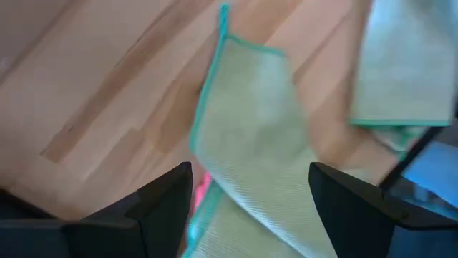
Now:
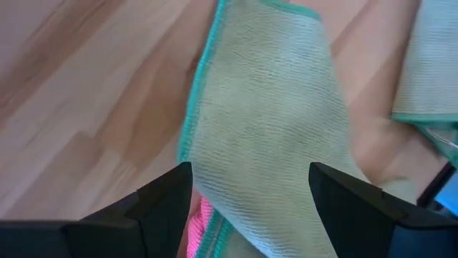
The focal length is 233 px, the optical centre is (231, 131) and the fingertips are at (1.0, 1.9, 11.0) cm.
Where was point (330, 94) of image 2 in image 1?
[291, 106]
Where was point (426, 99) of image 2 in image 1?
[373, 109]
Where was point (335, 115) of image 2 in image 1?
[296, 121]
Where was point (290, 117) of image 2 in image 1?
[265, 122]
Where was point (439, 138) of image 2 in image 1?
[386, 138]
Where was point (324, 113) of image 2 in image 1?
[288, 120]
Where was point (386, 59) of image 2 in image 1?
[339, 81]
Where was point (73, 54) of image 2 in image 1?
[129, 82]
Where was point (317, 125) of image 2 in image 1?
[283, 127]
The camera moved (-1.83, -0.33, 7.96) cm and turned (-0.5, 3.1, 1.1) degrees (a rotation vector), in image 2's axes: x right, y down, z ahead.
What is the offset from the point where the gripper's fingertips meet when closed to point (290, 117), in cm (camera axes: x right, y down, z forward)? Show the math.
Same point in image 1: (265, 122)
Lens distortion: small
With the camera's turn undone = (265, 122) rotated by (0.5, -3.1, -1.1) degrees = (252, 119)
Shift in x = 252 - 290 = -38 px
Pixels from centre = 252 - 231 = 21 px
Depth = (focal length · move right - pixels from centre · move ahead) / shift = (233 · (-1.83) - 21 · 7.96) / (-38) = (-426.39 - 167.16) / (-38) = -593.55 / (-38) = 15.6 cm
Right of the camera = (x - centre x) · depth / focal length = (290 - 231) · 15.6 / 233 = 4.0 cm
Down from the camera = (y - centre y) · depth / focal length = (117 - 131) · 15.6 / 233 = -0.9 cm
From the fingertips = (right, down, depth) - fingertips = (4.0, -0.9, 15.6) - (1.0, 1.9, 11.0) = (3.0, -2.8, 4.6) cm
If I closed now, would that point be between the fingertips? no
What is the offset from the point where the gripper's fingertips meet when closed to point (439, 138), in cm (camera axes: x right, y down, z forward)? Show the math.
Same point in image 1: (386, 138)
Lens distortion: small
With the camera's turn undone = (386, 138) rotated by (0.5, -3.1, -1.1) degrees = (368, 133)
Shift in x = 368 - 439 = -71 px
Pixels from centre = 368 - 231 = 137 px
Depth = (focal length · move right - pixels from centre · move ahead) / shift = (233 · (-1.83) - 137 · 7.96) / (-71) = (-426.39 - 1090.52) / (-71) = -1516.91 / (-71) = 21.4 cm
Right of the camera ≈ 19.4 cm
Down from the camera ≈ 0.7 cm
From the fingertips = (right, down, depth) - fingertips = (19.4, 0.7, 21.4) - (1.0, 1.9, 11.0) = (18.4, -1.2, 10.4) cm
If I closed now, would that point be between the fingertips? no
